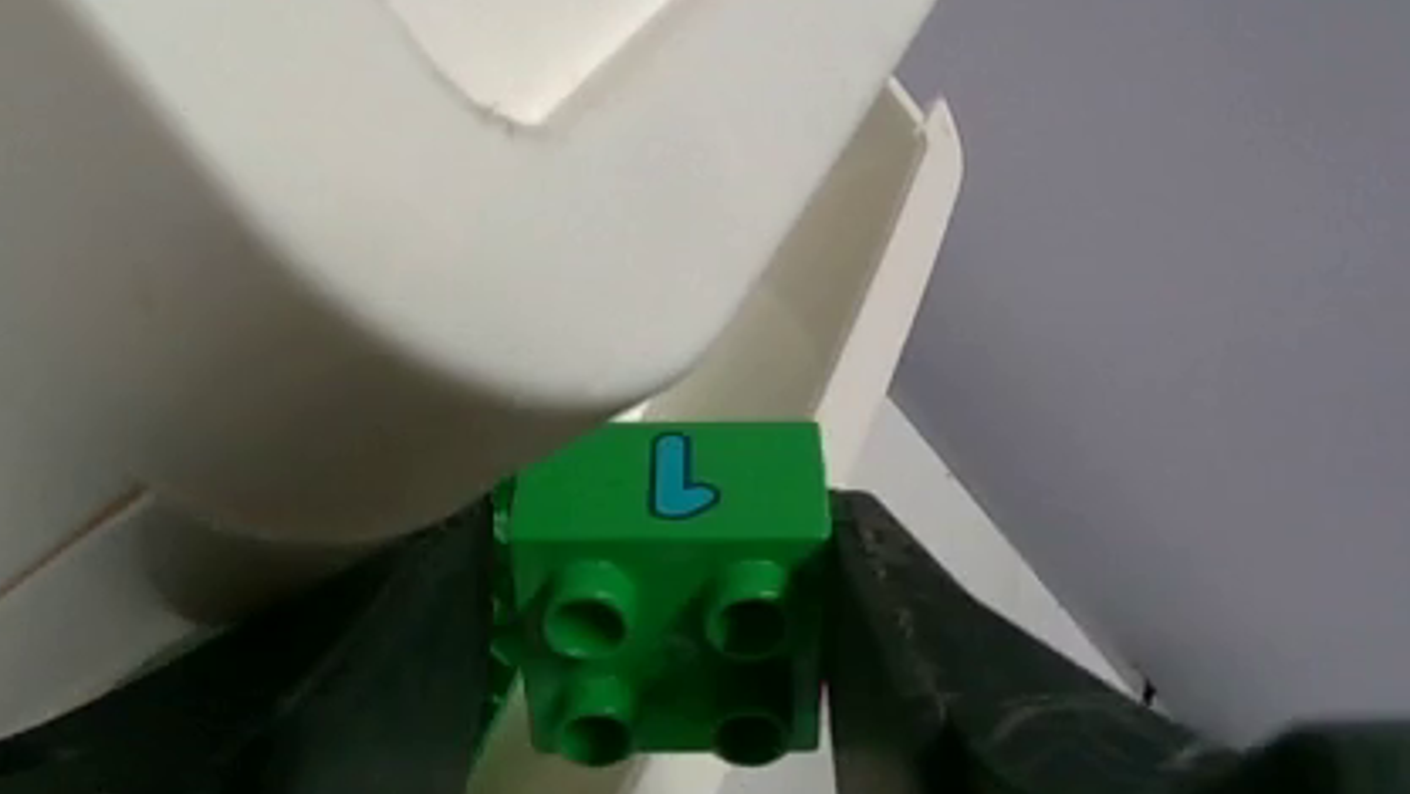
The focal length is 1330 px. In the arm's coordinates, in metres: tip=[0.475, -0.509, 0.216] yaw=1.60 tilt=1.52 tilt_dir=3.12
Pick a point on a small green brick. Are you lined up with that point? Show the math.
Small green brick: pixel (667, 542)
Where the gripper would land if lowered vertically: (650, 516)
Error right in the image ≈ -0.007 m
Error up in the image ≈ -0.009 m
Image right, in the arm's axes = (cos(yaw), sin(yaw)) = (cos(1.60), sin(1.60)) = (-0.029, 1.000)
Image up, in the arm's axes = (-sin(yaw), cos(yaw)) = (-1.000, -0.029)
Move = error right × image right + error up × image up = -0.007 × (-0.029, 1.000) + (-0.009) × (-1.000, -0.029) = (0.009, -0.007) m
Goal = tip + move = (0.475, -0.509) + (0.009, -0.007) = (0.484, -0.516) m
Length of the move = √(0.009² + (-0.007)²) = 0.011 m
Lined up (within 0.02 m)? 0.011 < 0.02, so yes
